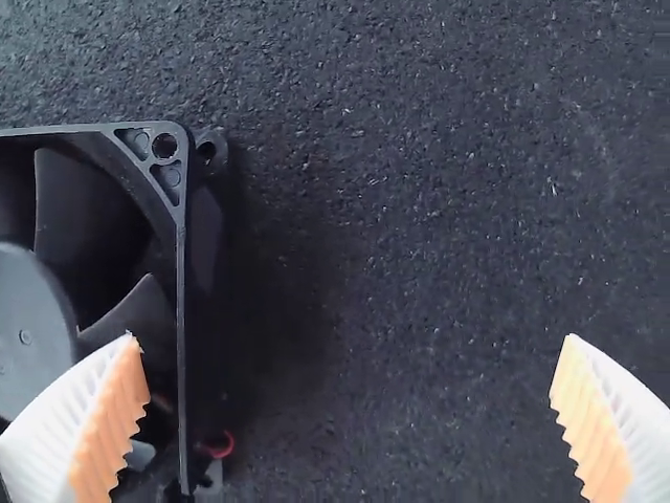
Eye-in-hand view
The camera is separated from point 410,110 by 13 cm.
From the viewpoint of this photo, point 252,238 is 13 cm away.
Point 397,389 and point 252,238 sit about 5 cm from each other.
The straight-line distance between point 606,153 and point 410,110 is 5 cm.
